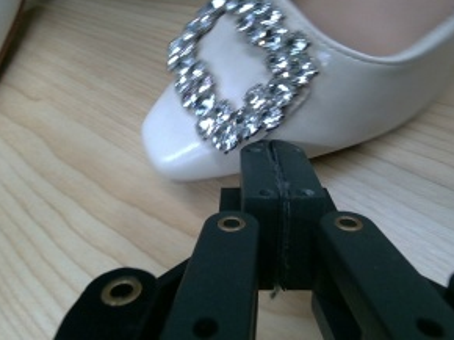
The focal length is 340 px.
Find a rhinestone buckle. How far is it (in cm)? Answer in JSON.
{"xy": [227, 124], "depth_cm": 10.0}
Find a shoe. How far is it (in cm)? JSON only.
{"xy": [329, 46], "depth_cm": 9.7}
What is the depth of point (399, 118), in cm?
11.7
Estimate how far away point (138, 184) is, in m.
0.147
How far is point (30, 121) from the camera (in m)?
0.183
